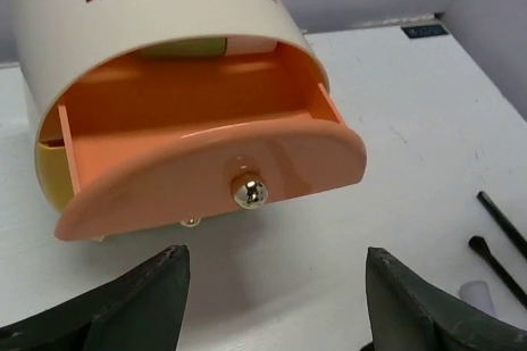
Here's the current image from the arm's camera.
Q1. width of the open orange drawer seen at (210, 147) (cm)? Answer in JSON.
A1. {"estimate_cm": 18.9}

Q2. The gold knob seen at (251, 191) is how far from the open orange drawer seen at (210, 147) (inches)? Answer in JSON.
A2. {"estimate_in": 1.8}

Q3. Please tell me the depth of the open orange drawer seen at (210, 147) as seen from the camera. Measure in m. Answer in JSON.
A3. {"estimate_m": 0.237}

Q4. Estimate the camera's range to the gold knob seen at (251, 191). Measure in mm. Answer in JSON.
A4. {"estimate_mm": 270}

